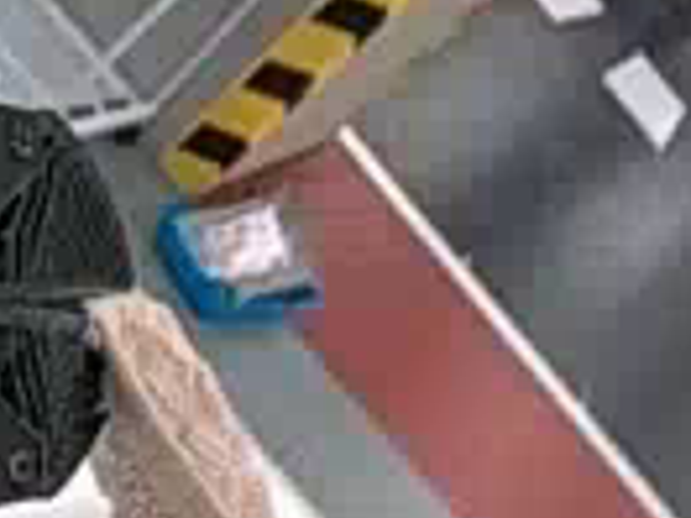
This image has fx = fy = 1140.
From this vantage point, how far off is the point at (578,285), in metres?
approx. 3.799 metres
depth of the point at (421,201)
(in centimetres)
approx. 319.7 centimetres
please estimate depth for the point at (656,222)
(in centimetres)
approx. 526.4 centimetres
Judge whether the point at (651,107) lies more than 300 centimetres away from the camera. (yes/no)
yes
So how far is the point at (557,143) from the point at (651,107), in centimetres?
approx. 263.5 centimetres
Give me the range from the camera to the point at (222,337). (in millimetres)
approx. 2082 millimetres
